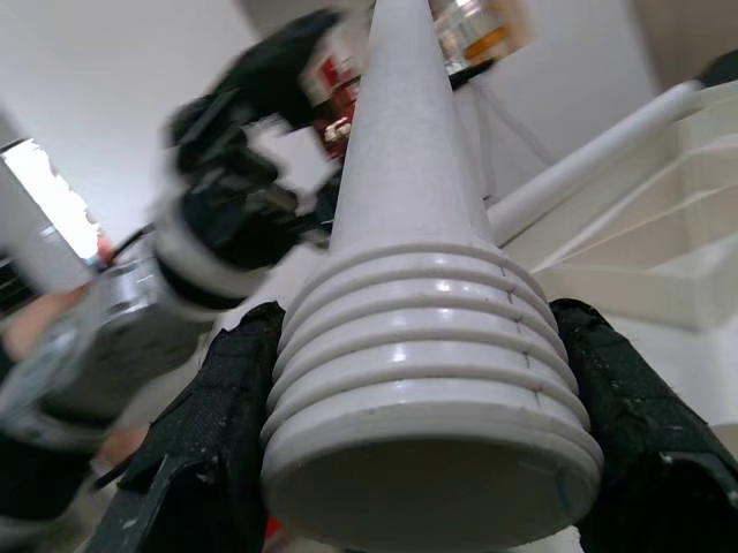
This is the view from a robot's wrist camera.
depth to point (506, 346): 61 mm
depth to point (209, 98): 172 mm
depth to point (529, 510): 69 mm
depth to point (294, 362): 68 mm
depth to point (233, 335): 81 mm
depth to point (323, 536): 74 mm
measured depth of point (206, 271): 198 mm
